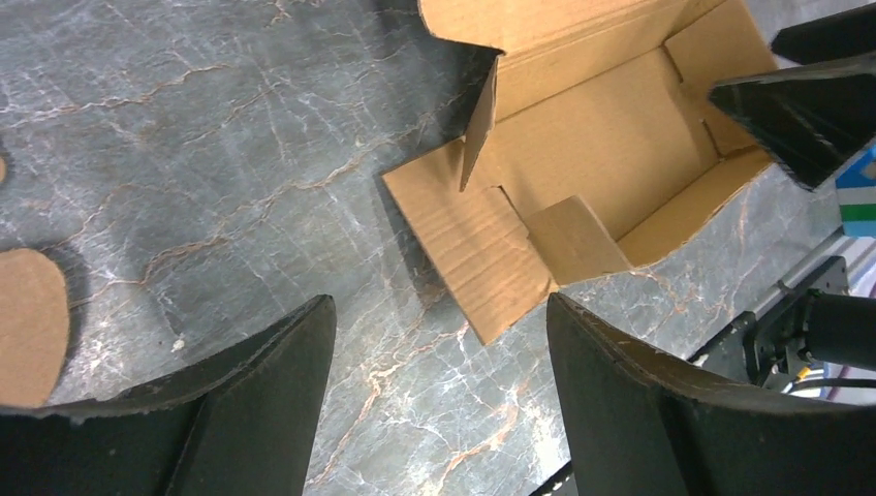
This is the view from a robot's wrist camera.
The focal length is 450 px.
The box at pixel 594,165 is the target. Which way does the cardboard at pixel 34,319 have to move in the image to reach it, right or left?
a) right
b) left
a
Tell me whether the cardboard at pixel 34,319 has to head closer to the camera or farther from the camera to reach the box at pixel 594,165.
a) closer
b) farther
b
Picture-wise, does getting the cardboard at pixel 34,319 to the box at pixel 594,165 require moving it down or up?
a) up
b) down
a
